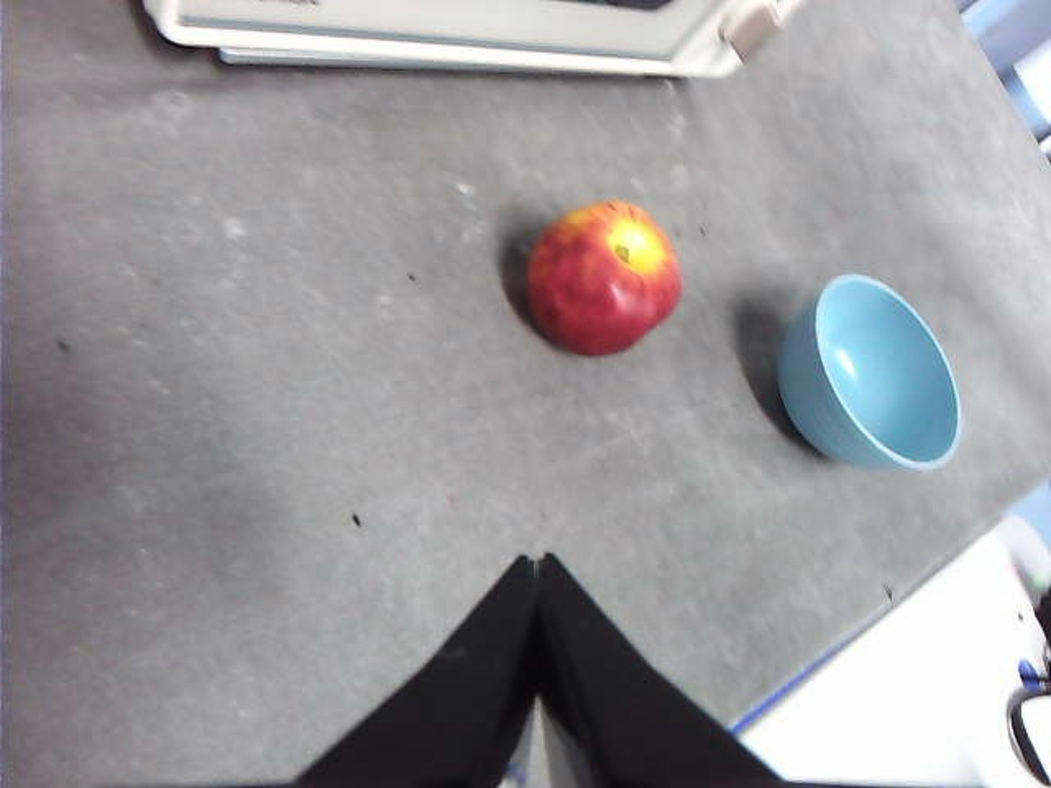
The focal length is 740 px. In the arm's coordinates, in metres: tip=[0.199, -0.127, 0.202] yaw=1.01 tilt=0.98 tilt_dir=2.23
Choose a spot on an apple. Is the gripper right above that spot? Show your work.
Apple: pixel (603, 276)
Going straight down, the gripper lands at: (305, 718)
Gap right in the picture ≈ 0.098 m
Gap up in the picture ≈ 0.194 m
Picture right, in the arm's axes = (cos(yaw), sin(yaw)) = (cos(1.01), sin(1.01)) = (0.532, 0.847)
Picture up, in the arm's axes = (-sin(yaw), cos(yaw)) = (-0.847, 0.532)
Move = gap right × picture right + gap up × picture up = 0.098 × (0.532, 0.847) + 0.194 × (-0.847, 0.532) = (-0.112, 0.186) m
Goal = tip + move = (0.199, -0.127) + (-0.112, 0.186) = (0.087, 0.059) m
Length of the move = √((-0.112)² + 0.186²) = 0.217 m
Lined up (within 0.02 m)? 0.217 ≥ 0.02, so no
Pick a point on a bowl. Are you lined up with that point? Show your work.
Bowl: pixel (871, 373)
Going straight down, the gripper lands at: (305, 718)
Gap right in the picture ≈ 0.329 m
Gap up in the picture ≈ 0.228 m
Picture right, in the arm's axes = (cos(yaw), sin(yaw)) = (cos(1.01), sin(1.01)) = (0.532, 0.847)
Picture up, in the arm's axes = (-sin(yaw), cos(yaw)) = (-0.847, 0.532)
Move = gap right × picture right + gap up × picture up = 0.329 × (0.532, 0.847) + 0.228 × (-0.847, 0.532) = (-0.018, 0.400) m
Goal = tip + move = (0.199, -0.127) + (-0.018, 0.400) = (0.181, 0.273) m
Length of the move = √((-0.018)² + 0.400²) = 0.400 m
Lined up (within 0.02 m)? 0.400 ≥ 0.02, so no
